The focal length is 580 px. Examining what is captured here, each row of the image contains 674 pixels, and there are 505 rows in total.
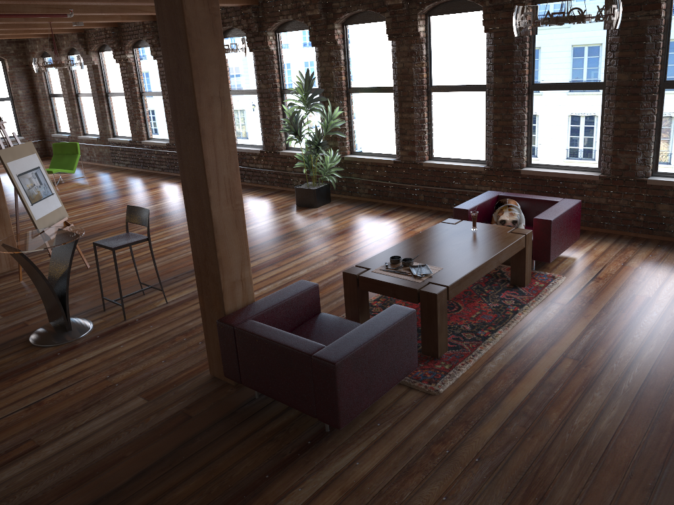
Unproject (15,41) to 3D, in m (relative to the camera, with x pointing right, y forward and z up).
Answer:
(-8.42, 15.27, 4.84)

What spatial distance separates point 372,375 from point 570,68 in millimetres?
5034

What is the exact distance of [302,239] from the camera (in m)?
7.57

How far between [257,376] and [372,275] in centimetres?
131

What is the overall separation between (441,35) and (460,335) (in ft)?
15.4

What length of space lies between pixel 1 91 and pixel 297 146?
9.91 meters

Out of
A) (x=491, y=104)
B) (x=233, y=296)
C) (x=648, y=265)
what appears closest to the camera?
(x=233, y=296)

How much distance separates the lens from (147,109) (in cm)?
1283

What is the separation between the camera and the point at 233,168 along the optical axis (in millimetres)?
3996

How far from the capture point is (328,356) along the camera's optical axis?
3.41 metres

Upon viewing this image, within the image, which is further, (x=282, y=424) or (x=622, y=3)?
(x=622, y=3)

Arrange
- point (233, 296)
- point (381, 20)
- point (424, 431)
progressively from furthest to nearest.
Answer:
1. point (381, 20)
2. point (233, 296)
3. point (424, 431)

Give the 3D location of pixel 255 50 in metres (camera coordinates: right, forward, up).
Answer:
(-1.40, 9.97, 3.00)

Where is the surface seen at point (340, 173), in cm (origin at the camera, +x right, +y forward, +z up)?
(6, 945, 85)

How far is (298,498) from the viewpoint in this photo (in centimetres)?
315

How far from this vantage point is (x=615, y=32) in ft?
20.9

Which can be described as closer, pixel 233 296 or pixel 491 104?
pixel 233 296

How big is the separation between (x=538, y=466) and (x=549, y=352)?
132 centimetres

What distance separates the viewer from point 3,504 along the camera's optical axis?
327cm

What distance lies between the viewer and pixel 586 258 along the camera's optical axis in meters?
6.22

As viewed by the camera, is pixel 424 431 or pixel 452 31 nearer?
pixel 424 431

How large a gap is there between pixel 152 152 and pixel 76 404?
30.8ft

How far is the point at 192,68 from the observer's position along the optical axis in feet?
11.9
